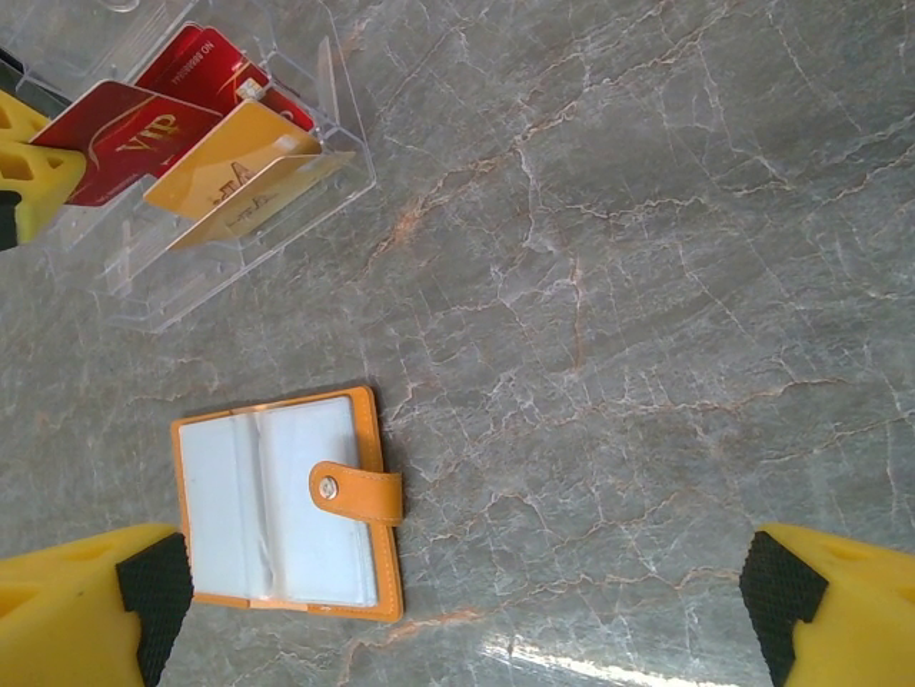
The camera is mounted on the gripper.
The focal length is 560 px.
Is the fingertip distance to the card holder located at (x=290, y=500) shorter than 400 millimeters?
Yes.
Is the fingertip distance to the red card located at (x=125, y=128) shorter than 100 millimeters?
No.
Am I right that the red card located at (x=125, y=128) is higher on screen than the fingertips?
Yes.
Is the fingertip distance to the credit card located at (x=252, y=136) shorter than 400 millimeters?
Yes.
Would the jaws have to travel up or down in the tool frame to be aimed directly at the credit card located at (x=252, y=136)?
Up.
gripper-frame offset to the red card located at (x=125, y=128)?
Left 130 millimeters; up 52 millimeters; forward 158 millimeters.
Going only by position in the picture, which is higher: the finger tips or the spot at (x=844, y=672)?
The finger tips.
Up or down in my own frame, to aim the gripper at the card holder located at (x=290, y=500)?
Down.
